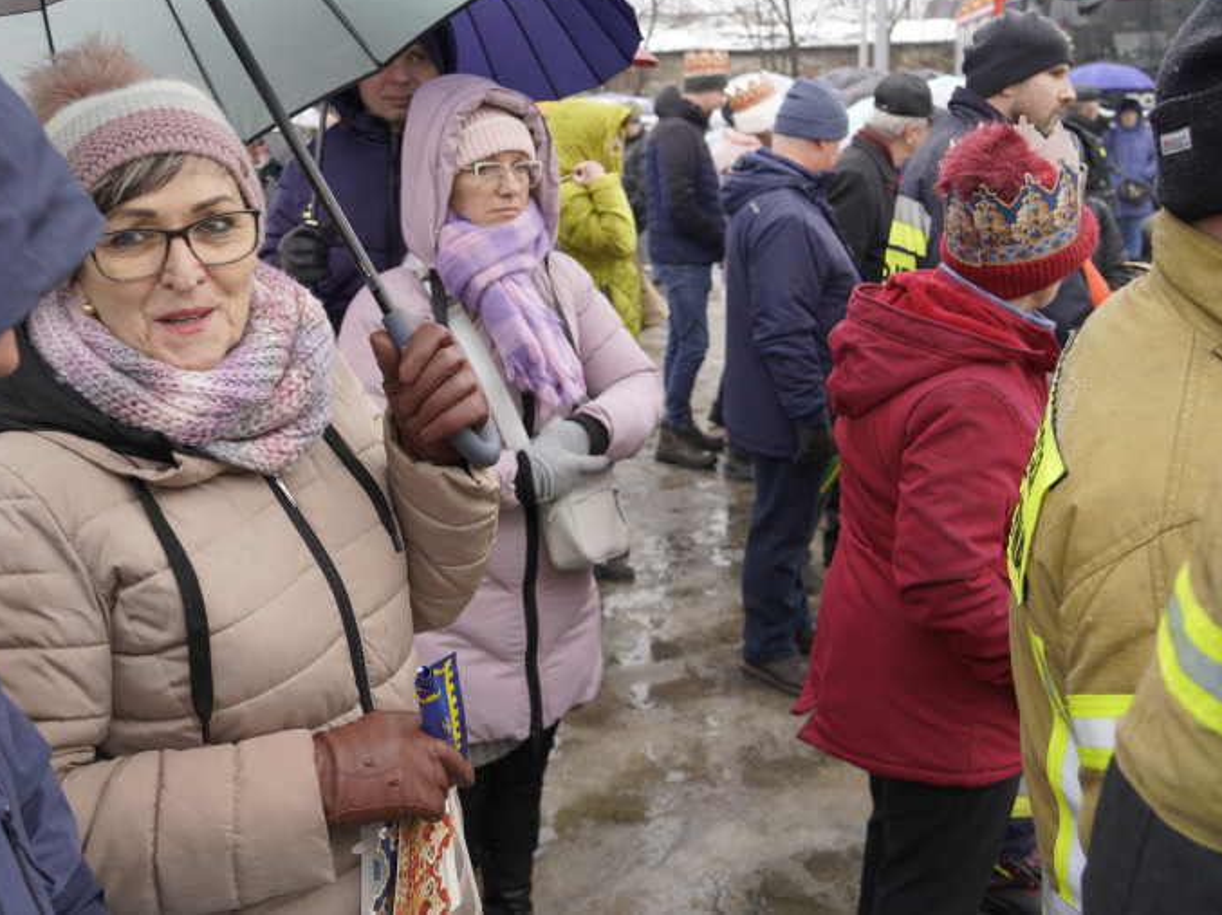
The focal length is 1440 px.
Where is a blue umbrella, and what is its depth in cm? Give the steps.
Pixel: (549, 26)
Edge pixels: (455, 44), (634, 9)
Size in pixels = √((634 − 455)² + (44 − 9)²) = 182 px
Actual size ≈ 28.5 cm
Depth = focal length × actual size / size in pixels = 1440 × 28.5 / 182 = 225.5 cm
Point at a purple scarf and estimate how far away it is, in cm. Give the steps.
Pixel: (215, 397)
Edge pixels: (38, 351), (331, 390)
Size in pixels = √((331 − 38)² + (390 − 351)²) = 296 px
Actual size ≈ 27.8 cm
Depth = focal length × actual size / size in pixels = 1440 × 27.8 / 296 = 135.2 cm
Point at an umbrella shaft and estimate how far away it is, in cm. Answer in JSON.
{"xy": [237, 42], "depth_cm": 145.7}
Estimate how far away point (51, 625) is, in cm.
123.2
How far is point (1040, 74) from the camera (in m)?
3.086
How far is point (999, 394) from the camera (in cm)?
167.9
